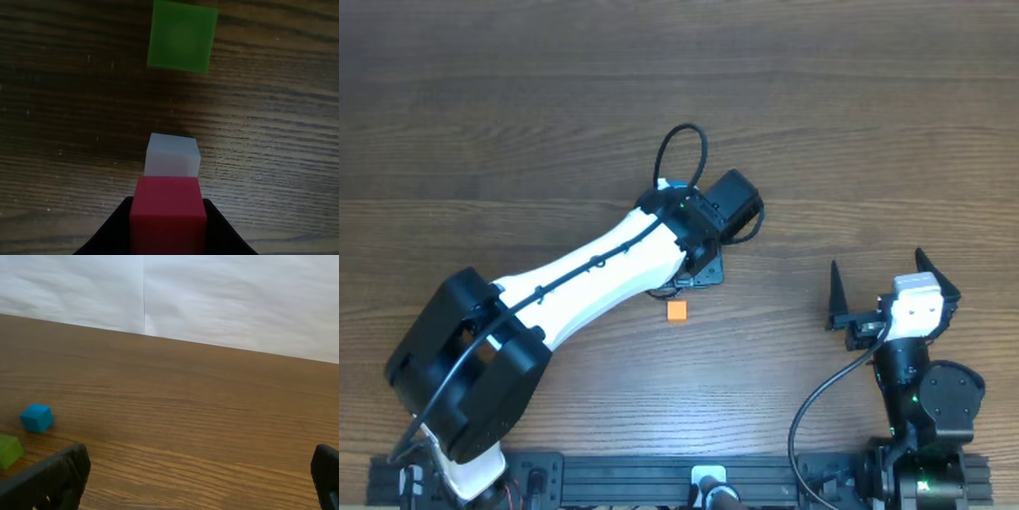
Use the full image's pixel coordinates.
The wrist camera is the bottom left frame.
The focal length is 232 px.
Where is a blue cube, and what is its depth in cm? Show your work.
Position in the image: (37, 417)
Opposite edges: (37, 404), (37, 432)
Apparent size = 432 - 404 = 28 px
Physical size ~ 4.0 cm
Depth = focal length * physical size / apparent size = 232 * 4.0 / 28 = 33.1 cm
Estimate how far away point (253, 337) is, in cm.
60.8
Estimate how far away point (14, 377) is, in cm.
42.2
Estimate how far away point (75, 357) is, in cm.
50.6
